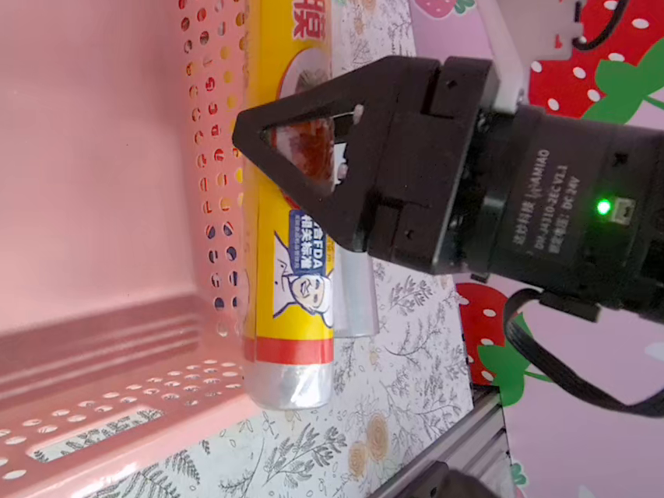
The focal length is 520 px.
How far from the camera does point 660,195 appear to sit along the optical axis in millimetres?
186

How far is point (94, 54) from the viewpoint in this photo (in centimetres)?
28.5

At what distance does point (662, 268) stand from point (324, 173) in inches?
4.57

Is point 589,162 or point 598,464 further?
point 598,464

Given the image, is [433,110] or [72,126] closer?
[433,110]

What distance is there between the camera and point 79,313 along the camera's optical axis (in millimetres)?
269

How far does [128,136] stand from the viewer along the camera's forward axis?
302mm

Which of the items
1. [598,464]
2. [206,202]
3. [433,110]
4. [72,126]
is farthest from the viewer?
[598,464]

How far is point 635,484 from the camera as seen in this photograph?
0.714m

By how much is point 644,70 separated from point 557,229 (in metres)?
0.573

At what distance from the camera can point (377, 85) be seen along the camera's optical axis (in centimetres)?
20.1

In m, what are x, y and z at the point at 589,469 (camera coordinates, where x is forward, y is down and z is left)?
(0.734, 0.234, -0.282)

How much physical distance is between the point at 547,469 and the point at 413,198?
0.660 meters

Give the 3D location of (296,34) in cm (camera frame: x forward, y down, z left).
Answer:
(23.1, -9.0, 1.7)

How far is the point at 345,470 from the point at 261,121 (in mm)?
335

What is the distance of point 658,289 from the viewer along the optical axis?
189mm

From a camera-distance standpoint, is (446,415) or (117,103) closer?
(117,103)

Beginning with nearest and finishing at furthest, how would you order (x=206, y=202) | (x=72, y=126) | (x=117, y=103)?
(x=72, y=126)
(x=117, y=103)
(x=206, y=202)

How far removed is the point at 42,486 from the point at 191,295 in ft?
0.572

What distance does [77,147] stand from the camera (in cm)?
27.3

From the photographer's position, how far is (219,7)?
1.036ft

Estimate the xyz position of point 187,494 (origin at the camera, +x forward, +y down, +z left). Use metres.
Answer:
(0.324, 0.141, 0.092)

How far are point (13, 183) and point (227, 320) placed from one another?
150 mm
